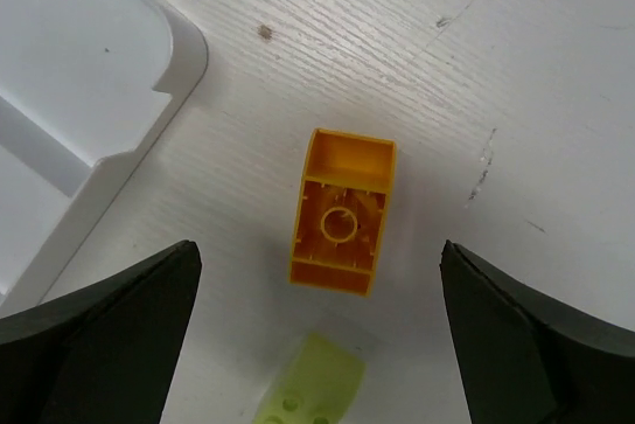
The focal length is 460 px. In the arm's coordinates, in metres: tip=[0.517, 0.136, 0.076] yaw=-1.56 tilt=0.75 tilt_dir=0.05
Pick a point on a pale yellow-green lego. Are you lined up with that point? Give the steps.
Pale yellow-green lego: pixel (311, 396)
Going straight down, the gripper lands at: (323, 241)
Offset right in the picture ≈ -0.008 m
Offset up in the picture ≈ -0.076 m
Picture right, in the arm's axes = (cos(yaw), sin(yaw)) = (cos(-1.56), sin(-1.56)) = (0.011, -1.000)
Picture up, in the arm's axes = (-sin(yaw), cos(yaw)) = (1.000, 0.011)
Move = offset right × picture right + offset up × picture up = -0.008 × (0.011, -1.000) + (-0.076) × (1.000, 0.011) = (-0.076, 0.007) m
New position = tip + move = (0.517, 0.136) + (-0.076, 0.007) = (0.441, 0.143) m
Length of the move = √((-0.076)² + 0.007²) = 0.076 m
Lined up (within 0.02 m)? 0.076 ≥ 0.02, so no
